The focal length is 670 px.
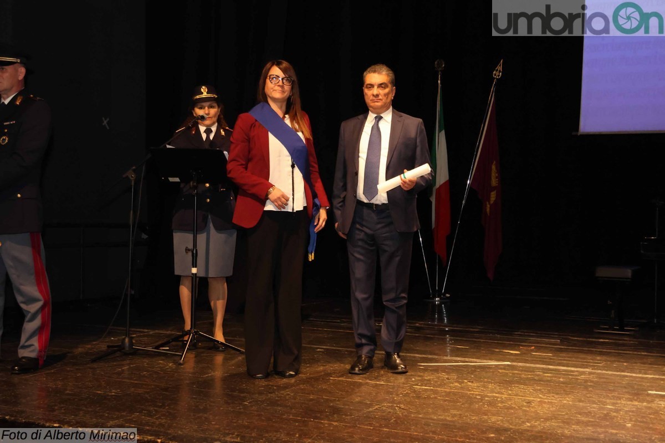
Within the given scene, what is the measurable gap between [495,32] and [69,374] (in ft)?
18.4

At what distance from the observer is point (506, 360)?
3820mm

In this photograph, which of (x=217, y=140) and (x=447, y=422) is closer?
(x=447, y=422)

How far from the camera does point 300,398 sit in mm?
2951

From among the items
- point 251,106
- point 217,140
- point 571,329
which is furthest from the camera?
point 251,106

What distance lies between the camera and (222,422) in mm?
2594

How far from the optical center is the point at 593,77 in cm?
622

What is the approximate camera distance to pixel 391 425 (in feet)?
8.38

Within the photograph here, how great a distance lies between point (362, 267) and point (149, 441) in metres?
1.43

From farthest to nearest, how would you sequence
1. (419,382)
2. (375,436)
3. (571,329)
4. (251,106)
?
(251,106) > (571,329) > (419,382) > (375,436)

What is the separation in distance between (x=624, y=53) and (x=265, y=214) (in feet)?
13.8

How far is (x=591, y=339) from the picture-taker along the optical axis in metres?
4.52

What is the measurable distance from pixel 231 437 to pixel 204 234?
1.80m

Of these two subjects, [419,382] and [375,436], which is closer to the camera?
[375,436]

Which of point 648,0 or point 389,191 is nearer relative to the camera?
point 389,191

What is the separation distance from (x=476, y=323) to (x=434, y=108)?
3083mm

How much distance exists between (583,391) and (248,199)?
183cm

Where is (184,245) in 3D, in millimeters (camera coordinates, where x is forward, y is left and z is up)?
(4027, 886, -144)

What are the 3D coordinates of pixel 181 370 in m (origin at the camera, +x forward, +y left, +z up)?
(3.53, 0.79, -0.78)

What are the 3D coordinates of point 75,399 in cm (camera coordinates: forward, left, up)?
(291, 111, -77)

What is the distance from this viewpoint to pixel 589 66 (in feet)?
20.5

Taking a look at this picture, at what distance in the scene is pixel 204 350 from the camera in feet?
13.3

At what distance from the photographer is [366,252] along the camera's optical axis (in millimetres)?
3451
